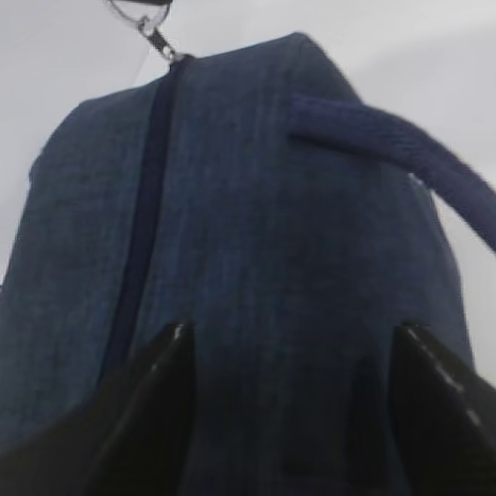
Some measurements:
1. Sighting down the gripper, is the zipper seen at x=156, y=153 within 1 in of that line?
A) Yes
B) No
B
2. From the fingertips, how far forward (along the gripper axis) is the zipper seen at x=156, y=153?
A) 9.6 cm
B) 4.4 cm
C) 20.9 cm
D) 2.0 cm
B
